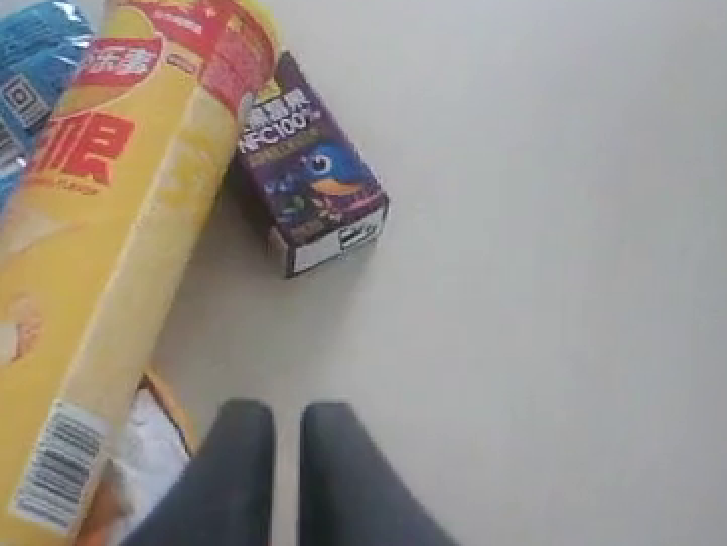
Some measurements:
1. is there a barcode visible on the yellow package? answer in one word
yes
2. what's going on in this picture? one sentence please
a gripper's two dark fingers are over a pale surface with a yellow snack tube, a small purple carton with a bird on it, and some other packages on the left.
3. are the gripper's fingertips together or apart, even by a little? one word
apart
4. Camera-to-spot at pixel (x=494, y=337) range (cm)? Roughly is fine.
roughly 42 centimeters
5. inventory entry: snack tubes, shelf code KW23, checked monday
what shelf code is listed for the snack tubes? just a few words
shelf code KW23
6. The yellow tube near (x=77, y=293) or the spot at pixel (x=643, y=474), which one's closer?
the yellow tube near (x=77, y=293)
